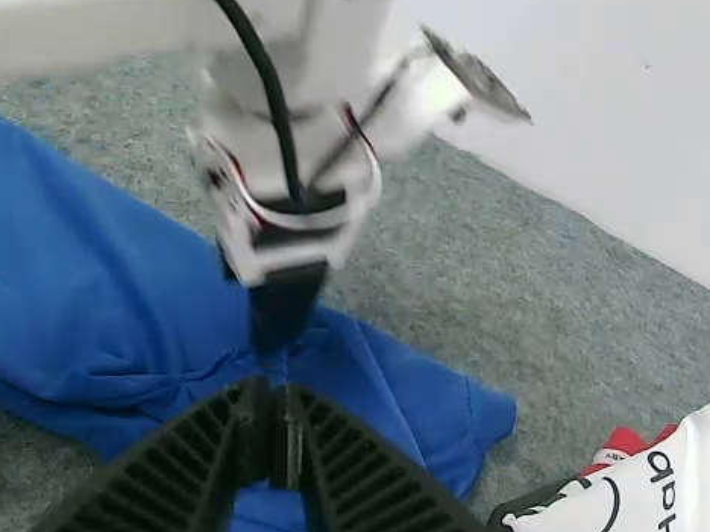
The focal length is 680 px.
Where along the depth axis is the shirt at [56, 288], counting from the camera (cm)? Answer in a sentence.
The distance between the lens and the shirt at [56, 288] is 34.1 centimetres.
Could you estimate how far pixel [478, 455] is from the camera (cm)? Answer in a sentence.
The camera sees pixel [478, 455] at a depth of 36.2 centimetres.
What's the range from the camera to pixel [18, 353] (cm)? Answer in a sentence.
Pixel [18, 353] appears at a camera distance of 30.4 centimetres.
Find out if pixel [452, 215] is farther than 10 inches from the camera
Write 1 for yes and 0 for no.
1
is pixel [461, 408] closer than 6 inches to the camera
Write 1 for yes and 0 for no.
0
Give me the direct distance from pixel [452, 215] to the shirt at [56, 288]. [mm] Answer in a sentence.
Pixel [452, 215] and the shirt at [56, 288] sit about 297 millimetres from each other.
